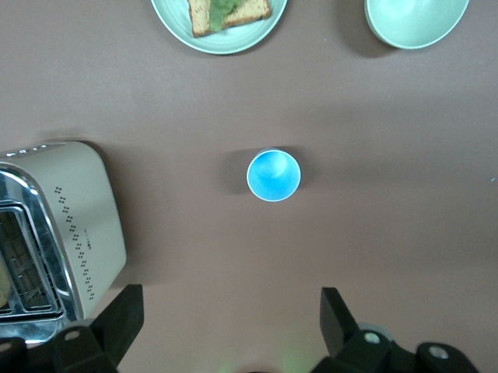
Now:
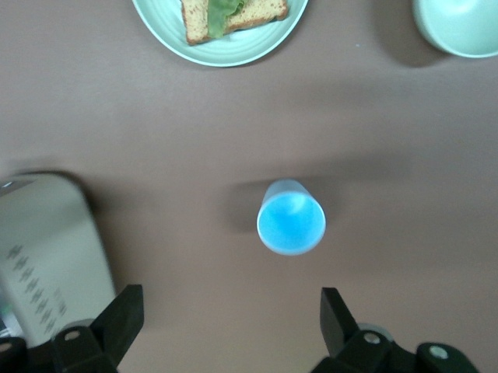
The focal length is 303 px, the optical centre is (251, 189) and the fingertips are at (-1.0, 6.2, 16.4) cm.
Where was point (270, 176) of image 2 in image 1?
[257, 144]
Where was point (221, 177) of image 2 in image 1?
[217, 145]
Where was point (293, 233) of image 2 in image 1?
[276, 188]
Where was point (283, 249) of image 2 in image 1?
[268, 198]
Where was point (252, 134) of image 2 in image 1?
[243, 109]
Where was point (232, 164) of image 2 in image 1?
[226, 134]
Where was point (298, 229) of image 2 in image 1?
[280, 185]
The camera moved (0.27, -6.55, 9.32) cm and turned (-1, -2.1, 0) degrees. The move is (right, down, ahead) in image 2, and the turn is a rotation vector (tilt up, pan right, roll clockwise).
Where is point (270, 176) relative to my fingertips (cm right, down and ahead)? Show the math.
Match in image 1: (257, 144)
Lens distortion: small
Corrected for the turn = (257, 144) rotated by (1, 2.1, 0) degrees = (268, 139)
Parallax in y = 139 - 176 = -37 px
Pixels from centre = 139 - 189 = -50 px
Depth = (focal length * move down - pixels from centre * move ahead) / parallax = (303 * (-6.55) - (-50) * 9.32) / (-37) = (-1984.65 - (-466)) / (-37) = -1518.65 / (-37) = 41.0 cm
Right of the camera: about 2.6 cm
Down from the camera: about -1.9 cm
From the fingertips = (right, down, depth) - fingertips = (2.6, -1.9, 41.0) - (-1.0, 6.2, 16.4) = (3.6, -8.1, 24.6) cm
Between the fingers? no
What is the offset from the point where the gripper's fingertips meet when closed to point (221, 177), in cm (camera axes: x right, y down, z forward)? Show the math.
Match in image 1: (217, 145)
Lens distortion: small
Corrected for the turn = (217, 145) rotated by (1, 2.1, 0) degrees = (228, 140)
Parallax in y = 140 - 177 = -37 px
Pixels from centre = 140 - 189 = -49 px
Depth = (focal length * move down - pixels from centre * move ahead) / parallax = (303 * (-6.55) - (-49) * 9.32) / (-37) = (-1984.65 - (-456.68)) / (-37) = -1527.97 / (-37) = 41.3 cm
Right of the camera = (x - centre x) * depth / focal length = (221 - 251) * 41.3 / 303 = -4.1 cm
Down from the camera = (y - centre y) * depth / focal length = (177 - 189) * 41.3 / 303 = -1.6 cm
From the fingertips = (right, down, depth) - fingertips = (-4.1, -1.6, 41.3) - (-1.0, 6.2, 16.4) = (-3.1, -7.8, 24.9) cm
Between the fingers? no
